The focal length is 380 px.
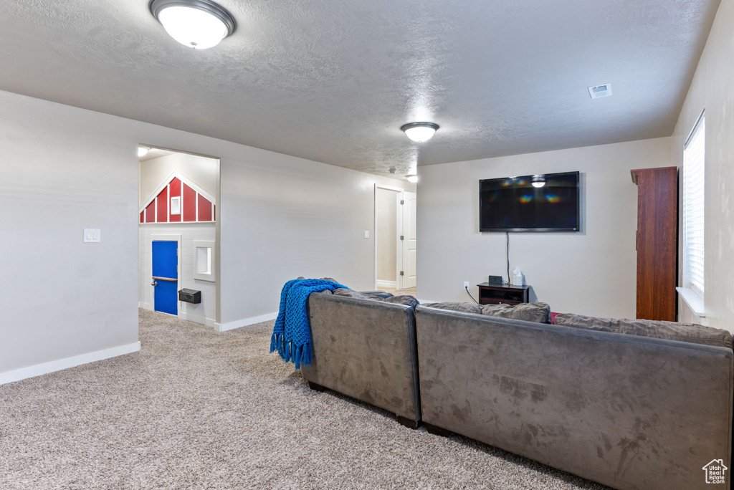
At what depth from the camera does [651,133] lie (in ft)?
12.9

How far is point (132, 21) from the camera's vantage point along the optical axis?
1.87 meters

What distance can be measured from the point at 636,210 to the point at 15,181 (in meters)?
5.89

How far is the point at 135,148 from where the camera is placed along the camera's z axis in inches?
139

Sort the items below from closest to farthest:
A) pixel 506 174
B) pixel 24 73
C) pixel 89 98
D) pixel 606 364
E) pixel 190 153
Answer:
pixel 606 364 → pixel 24 73 → pixel 89 98 → pixel 190 153 → pixel 506 174

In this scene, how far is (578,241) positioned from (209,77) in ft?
14.2

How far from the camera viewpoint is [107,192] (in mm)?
3350

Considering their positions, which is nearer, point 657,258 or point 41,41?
point 41,41

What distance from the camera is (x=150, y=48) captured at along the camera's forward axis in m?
2.13

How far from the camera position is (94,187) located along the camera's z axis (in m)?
3.26

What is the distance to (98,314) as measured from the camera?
3314 mm

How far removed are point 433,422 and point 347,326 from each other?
72cm

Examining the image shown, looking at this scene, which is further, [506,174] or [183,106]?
[506,174]

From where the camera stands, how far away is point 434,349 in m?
1.96

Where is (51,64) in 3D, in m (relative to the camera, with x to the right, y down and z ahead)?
(-1.96, -1.13, 2.34)

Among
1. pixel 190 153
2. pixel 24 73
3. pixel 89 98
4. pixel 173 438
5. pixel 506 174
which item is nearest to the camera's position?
pixel 173 438

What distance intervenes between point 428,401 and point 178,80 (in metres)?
2.62

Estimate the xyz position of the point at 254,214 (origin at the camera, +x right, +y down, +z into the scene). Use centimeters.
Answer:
(-138, -38, 463)

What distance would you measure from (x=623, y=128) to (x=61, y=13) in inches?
176

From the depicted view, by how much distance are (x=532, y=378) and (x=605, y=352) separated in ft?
1.04

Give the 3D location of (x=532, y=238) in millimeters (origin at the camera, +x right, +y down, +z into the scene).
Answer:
(2158, -89, 4910)

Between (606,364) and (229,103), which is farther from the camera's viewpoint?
(229,103)

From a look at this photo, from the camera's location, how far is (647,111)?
10.5 feet
